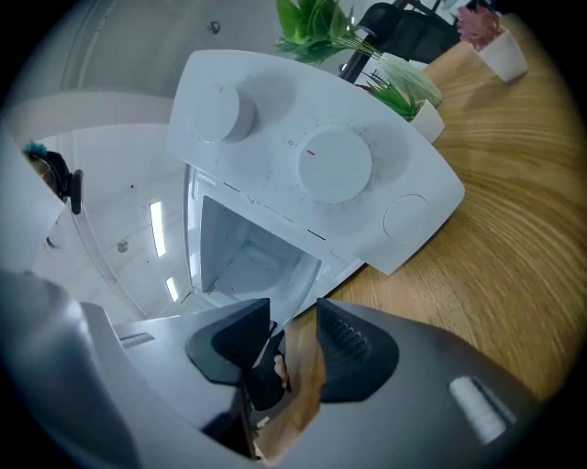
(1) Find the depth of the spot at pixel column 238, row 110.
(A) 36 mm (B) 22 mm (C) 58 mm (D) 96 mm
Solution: (C)
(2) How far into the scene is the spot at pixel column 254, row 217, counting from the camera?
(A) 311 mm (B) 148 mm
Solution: (B)
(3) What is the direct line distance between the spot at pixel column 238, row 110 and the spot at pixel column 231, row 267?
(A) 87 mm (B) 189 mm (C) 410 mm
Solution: (C)
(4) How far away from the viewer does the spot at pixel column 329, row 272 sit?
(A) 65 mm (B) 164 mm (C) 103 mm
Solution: (B)
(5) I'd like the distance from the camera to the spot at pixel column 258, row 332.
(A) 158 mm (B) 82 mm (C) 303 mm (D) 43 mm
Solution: (B)
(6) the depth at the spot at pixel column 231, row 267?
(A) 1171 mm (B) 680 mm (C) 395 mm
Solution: (C)
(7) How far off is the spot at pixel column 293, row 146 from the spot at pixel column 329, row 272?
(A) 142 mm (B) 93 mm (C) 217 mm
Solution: (A)
